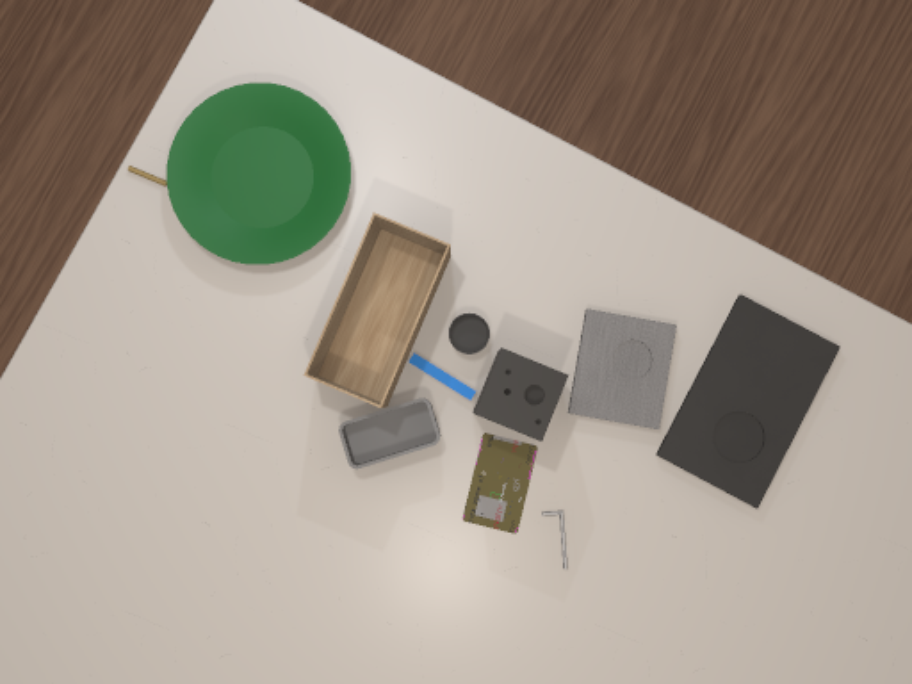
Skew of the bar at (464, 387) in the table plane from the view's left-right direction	32 deg
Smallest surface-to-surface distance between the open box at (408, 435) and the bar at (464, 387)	2.1 centimeters
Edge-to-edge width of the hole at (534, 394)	1.8 centimeters
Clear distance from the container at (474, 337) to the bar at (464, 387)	2.4 centimeters
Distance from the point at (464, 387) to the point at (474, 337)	4.9 centimeters
